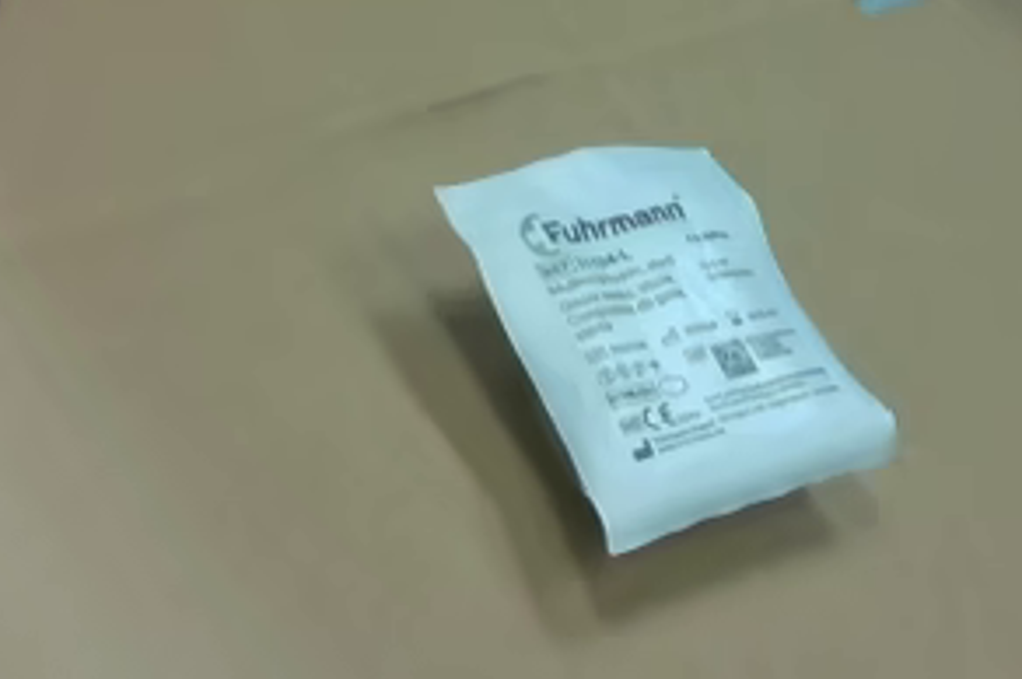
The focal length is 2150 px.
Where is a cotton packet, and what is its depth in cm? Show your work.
Location: (666, 344)
Endpoints: (588, 147), (760, 503)
Size in pixels = √((760 − 588)² + (503 − 147)²) = 395 px
True size ≈ 8.6 cm
Distance = focal length × true size / size in pixels = 2150 × 8.6 / 395 = 46.8 cm
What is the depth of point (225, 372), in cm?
43.0
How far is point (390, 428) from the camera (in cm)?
43.5
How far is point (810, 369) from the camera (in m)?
0.45
